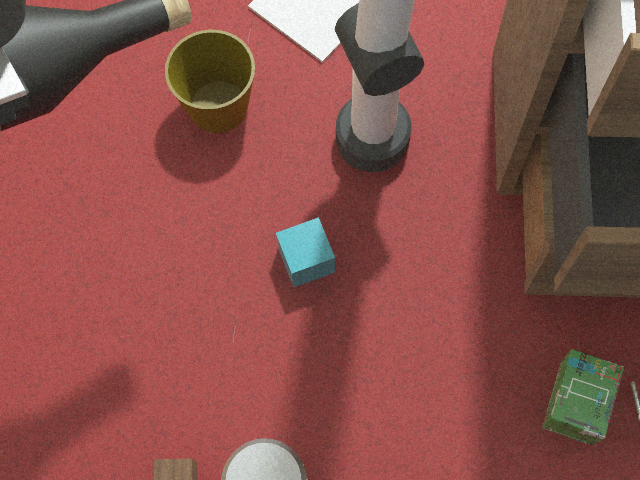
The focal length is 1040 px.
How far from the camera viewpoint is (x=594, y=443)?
2.992ft

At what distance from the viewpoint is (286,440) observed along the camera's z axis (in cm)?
92.9

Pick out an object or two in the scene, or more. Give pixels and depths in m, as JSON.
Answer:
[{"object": "box", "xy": [583, 397], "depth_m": 0.891}]

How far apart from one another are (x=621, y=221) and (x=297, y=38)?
39.8 centimetres

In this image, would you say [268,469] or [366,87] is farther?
[366,87]

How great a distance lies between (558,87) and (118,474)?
0.501m

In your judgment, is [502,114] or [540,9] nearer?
[540,9]

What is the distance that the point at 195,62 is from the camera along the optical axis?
1017mm

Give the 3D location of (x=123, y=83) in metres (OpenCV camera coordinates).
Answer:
(-0.199, -0.158, 1.056)

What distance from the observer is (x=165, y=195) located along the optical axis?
3.323ft

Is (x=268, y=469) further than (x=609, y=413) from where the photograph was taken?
No

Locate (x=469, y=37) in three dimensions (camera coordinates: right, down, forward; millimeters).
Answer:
(153, -207, 1068)

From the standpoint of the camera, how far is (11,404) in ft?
3.098

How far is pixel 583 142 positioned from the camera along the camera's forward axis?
759mm

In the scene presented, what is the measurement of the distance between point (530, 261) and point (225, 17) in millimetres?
405

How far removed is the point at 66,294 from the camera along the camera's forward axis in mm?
980

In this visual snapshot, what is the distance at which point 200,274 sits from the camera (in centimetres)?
98.4

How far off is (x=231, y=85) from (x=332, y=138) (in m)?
0.116
